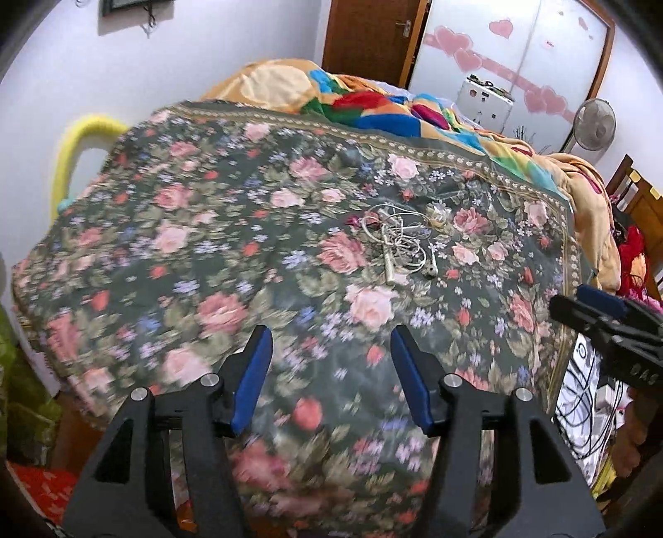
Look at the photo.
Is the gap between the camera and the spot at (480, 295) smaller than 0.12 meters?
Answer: No.
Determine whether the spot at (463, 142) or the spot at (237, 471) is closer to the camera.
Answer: The spot at (237, 471).
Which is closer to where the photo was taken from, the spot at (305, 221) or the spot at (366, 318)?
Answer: The spot at (366, 318).
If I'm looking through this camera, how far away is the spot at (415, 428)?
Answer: About 0.187 meters.
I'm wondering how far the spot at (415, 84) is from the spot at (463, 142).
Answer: About 1.568 meters.
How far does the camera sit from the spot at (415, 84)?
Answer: About 1.452 meters.
